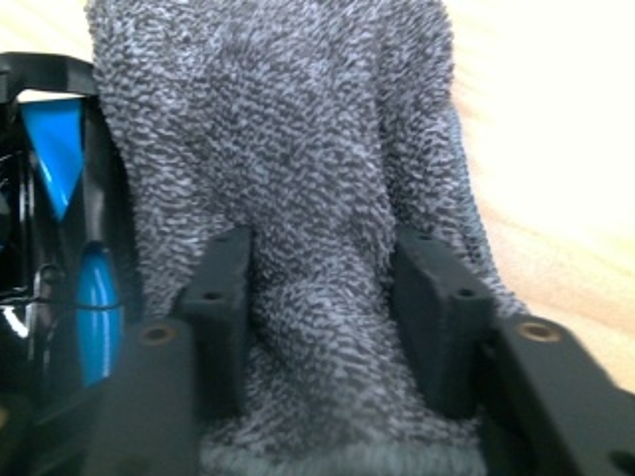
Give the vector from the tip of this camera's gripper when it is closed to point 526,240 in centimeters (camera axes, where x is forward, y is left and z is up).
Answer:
(1.5, -6.0, 0.6)

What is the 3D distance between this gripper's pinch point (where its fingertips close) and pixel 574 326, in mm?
70

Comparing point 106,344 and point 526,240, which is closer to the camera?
point 106,344

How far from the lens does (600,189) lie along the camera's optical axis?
136 millimetres

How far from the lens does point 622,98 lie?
0.497ft

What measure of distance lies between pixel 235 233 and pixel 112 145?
4.0 centimetres

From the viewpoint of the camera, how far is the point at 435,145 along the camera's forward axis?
9.4 cm

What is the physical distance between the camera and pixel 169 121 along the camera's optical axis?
0.086m

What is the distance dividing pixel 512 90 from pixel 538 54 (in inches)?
0.80

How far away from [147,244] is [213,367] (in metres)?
0.033

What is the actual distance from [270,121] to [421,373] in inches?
2.13

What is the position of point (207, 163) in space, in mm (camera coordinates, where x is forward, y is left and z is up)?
(88, 23, 15)

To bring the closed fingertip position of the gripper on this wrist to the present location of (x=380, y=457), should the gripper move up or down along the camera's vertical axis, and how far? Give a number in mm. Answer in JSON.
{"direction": "down", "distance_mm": 27}

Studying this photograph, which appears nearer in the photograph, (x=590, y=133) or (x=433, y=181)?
(x=433, y=181)

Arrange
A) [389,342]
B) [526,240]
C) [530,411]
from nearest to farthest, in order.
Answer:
[530,411] < [389,342] < [526,240]

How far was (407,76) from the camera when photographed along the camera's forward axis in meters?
0.097

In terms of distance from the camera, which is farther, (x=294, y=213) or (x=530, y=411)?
(x=294, y=213)

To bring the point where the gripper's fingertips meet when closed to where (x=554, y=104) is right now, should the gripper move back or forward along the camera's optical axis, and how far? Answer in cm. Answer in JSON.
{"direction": "forward", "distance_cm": 3.5}

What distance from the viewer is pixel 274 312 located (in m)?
0.078

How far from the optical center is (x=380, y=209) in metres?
0.084

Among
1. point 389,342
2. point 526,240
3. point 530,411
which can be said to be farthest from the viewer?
point 526,240

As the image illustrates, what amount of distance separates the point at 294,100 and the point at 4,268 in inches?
2.59

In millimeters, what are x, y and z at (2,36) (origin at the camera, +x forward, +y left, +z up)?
(140, 109, 70)

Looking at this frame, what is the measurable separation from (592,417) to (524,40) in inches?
5.78

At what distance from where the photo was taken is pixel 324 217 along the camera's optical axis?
0.082 meters

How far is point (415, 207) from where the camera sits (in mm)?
93

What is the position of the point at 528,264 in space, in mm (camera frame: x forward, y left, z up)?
(124, -58, -7)
